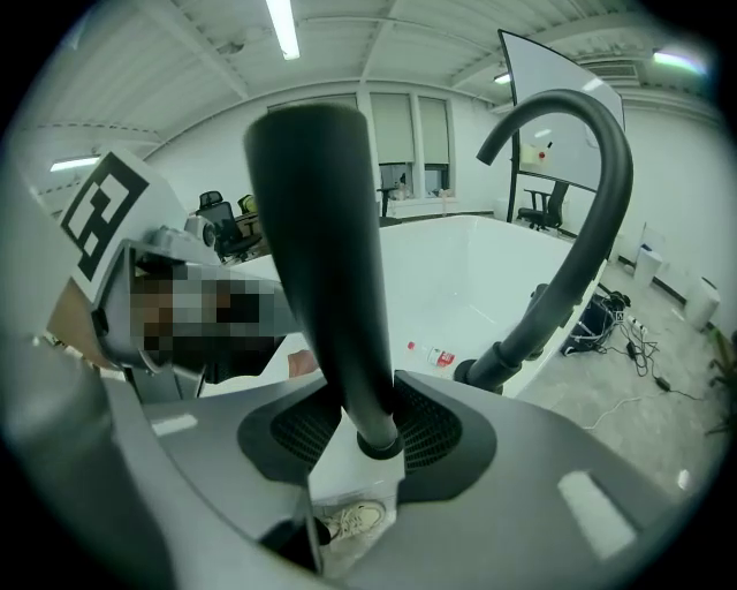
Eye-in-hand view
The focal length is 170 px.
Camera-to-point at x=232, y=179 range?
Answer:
240.8 cm
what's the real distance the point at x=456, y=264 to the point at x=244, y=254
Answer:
247.7 cm
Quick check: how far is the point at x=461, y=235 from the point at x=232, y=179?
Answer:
384.4 cm
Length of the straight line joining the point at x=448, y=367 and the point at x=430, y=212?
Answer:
349.1 cm
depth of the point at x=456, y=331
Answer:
75.8 cm
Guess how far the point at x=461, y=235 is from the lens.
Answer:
88.2 cm
